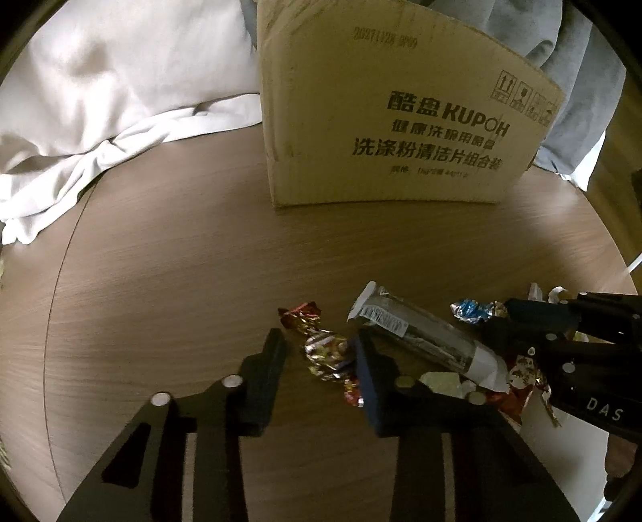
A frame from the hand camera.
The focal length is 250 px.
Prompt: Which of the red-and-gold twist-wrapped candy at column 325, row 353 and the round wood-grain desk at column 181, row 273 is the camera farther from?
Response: The round wood-grain desk is the farther one.

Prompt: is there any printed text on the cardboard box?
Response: yes, the box has dark chinese characters and some latin letters printed on it.

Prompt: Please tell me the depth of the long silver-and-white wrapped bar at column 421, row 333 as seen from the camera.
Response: It's 11.6 cm away.

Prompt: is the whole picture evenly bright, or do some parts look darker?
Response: it's uneven, with the corners and the black gripper parts looking much darker than the tabletop.

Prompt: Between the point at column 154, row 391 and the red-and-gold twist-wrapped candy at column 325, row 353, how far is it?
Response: I get 9.9 cm.

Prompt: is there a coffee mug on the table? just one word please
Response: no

